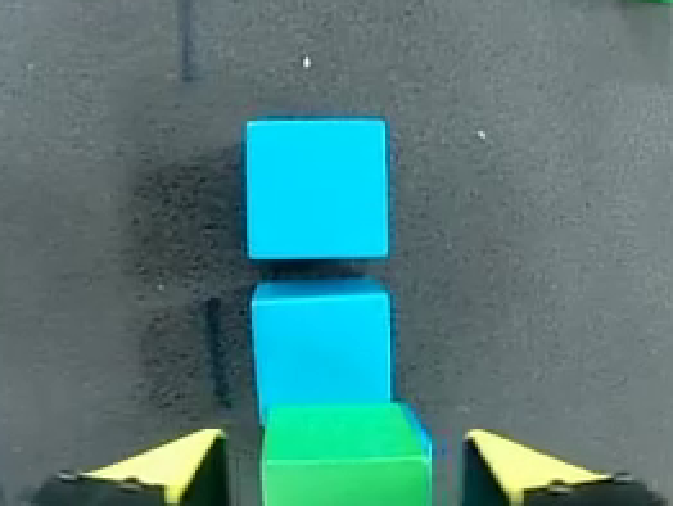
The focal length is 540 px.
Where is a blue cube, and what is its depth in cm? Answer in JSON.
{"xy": [314, 173], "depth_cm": 11.4}
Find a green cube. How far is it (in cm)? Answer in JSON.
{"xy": [345, 466], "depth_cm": 8.8}
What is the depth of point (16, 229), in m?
0.135
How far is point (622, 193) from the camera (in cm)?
15.4
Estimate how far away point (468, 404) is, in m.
0.151
